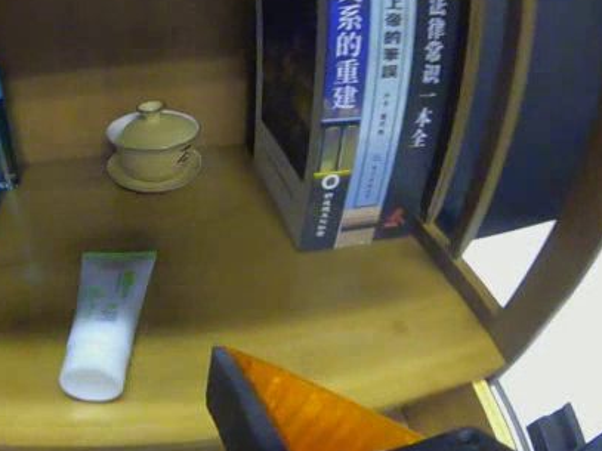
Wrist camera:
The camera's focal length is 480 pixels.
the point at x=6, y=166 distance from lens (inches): 16
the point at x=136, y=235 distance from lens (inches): 16
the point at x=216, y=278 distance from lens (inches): 15
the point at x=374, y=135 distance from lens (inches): 14
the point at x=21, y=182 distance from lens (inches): 17
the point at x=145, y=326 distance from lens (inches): 13
